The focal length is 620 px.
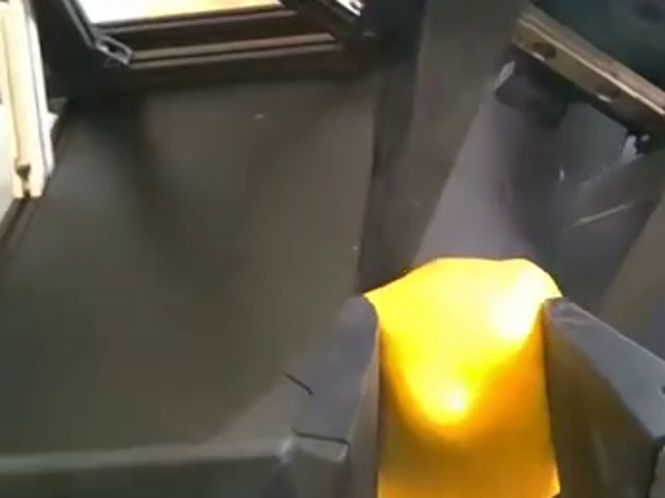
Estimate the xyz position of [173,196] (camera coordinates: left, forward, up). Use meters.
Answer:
(0.101, 0.420, 0.035)

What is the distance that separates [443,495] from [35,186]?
41.8 centimetres

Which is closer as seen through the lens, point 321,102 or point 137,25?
point 321,102

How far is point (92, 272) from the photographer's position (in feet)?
1.280

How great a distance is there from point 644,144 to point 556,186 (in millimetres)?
215

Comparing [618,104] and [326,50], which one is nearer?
[618,104]

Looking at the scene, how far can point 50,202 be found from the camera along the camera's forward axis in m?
0.438

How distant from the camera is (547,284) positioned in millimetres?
103

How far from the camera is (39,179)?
443 millimetres

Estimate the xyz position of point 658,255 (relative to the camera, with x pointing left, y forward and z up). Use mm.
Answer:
(-72, 130, -2)

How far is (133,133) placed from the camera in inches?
18.60

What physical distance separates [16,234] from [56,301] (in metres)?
0.072

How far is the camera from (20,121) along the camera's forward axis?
437 mm

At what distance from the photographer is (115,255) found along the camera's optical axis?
0.396 m

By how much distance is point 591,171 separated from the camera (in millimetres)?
363

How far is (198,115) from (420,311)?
40.4 centimetres

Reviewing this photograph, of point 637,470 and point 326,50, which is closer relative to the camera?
point 637,470

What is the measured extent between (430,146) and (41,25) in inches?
16.26

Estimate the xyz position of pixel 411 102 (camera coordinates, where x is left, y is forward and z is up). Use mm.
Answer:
(-17, 128, 31)

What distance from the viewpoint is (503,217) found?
355 mm

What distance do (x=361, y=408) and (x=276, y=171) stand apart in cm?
35.6

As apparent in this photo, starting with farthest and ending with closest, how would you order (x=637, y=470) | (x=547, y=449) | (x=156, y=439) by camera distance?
(x=156, y=439) → (x=547, y=449) → (x=637, y=470)

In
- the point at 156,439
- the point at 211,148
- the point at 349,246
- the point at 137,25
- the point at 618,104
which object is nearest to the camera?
the point at 618,104
